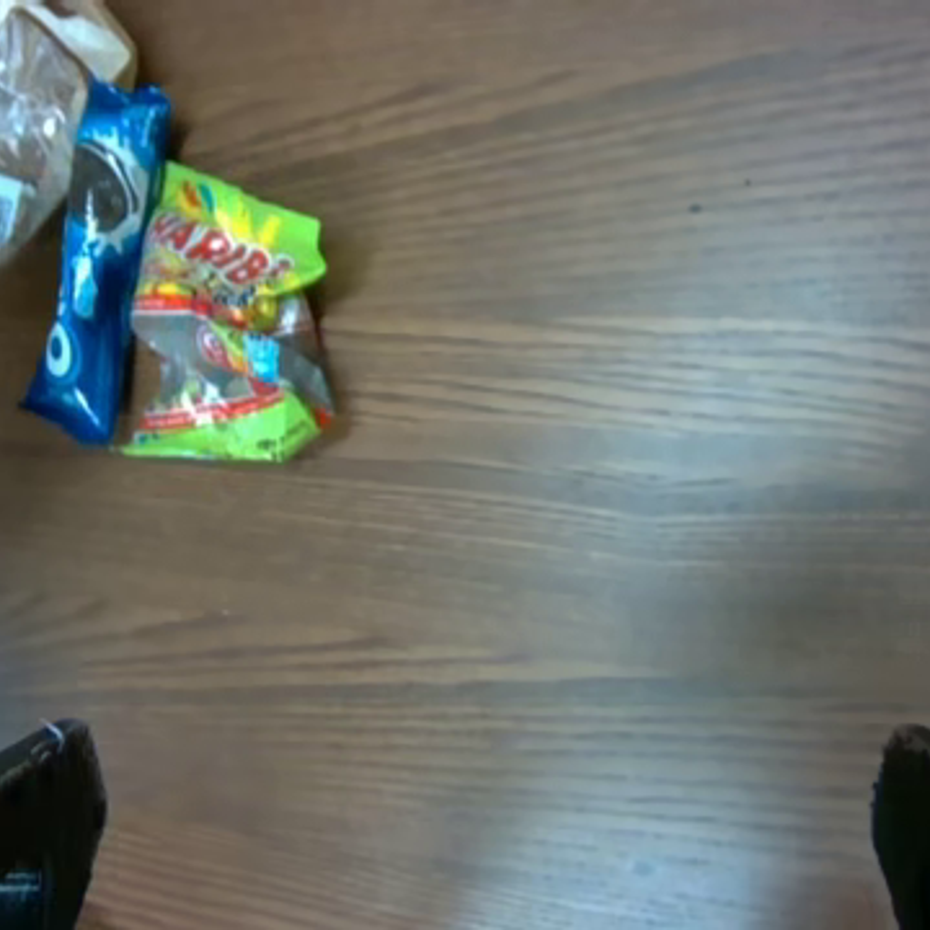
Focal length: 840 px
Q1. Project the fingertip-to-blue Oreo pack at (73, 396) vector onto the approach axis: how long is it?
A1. 353 millimetres

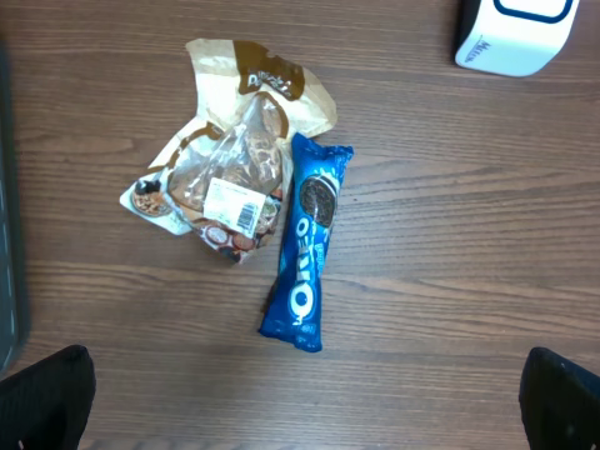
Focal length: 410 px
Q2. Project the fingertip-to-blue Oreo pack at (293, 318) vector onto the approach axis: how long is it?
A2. 217 millimetres

